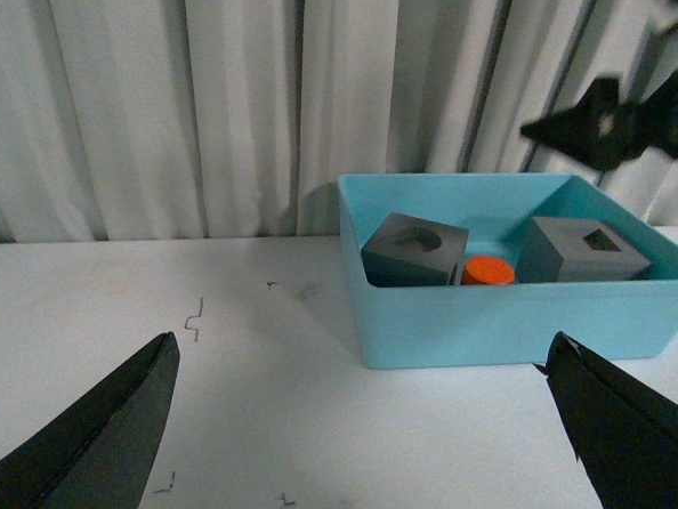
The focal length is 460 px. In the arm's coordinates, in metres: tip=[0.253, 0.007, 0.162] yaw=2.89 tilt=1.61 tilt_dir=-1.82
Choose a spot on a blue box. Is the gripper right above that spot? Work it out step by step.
Blue box: at (412, 326)
Where the gripper would land: below the image
Error right in the image ≈ 0.085 m
Error up in the image ≈ 0.236 m
Image right, in the arm's axes = (cos(yaw), sin(yaw)) = (cos(2.89), sin(2.89)) = (-0.969, 0.249)
Image up, in the arm's axes = (-sin(yaw), cos(yaw)) = (-0.249, -0.969)
Move = error right × image right + error up × image up = 0.085 × (-0.969, 0.249) + 0.236 × (-0.249, -0.969) = (-0.141, -0.208) m
Goal = tip + move = (0.253, 0.007) + (-0.141, -0.208) = (0.112, -0.201) m
Distance to move = √((-0.141)² + (-0.208)²) = 0.251 m
Lined up (within 0.02 m)? 0.251 ≥ 0.02, so no
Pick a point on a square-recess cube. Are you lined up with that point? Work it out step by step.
Square-recess cube: at (565, 249)
Where the gripper would land: below the image
Error right in the image ≈ 0.256 m
Error up in the image ≈ 0.325 m
Image right, in the arm's axes = (cos(yaw), sin(yaw)) = (cos(2.89), sin(2.89)) = (-0.969, 0.249)
Image up, in the arm's axes = (-sin(yaw), cos(yaw)) = (-0.249, -0.969)
Move = error right × image right + error up × image up = 0.256 × (-0.969, 0.249) + 0.325 × (-0.249, -0.969) = (-0.329, -0.251) m
Goal = tip + move = (0.253, 0.007) + (-0.329, -0.251) = (-0.076, -0.244) m
Distance to move = √((-0.329)² + (-0.251)²) = 0.414 m
Lined up (within 0.02 m)? 0.414 ≥ 0.02, so no
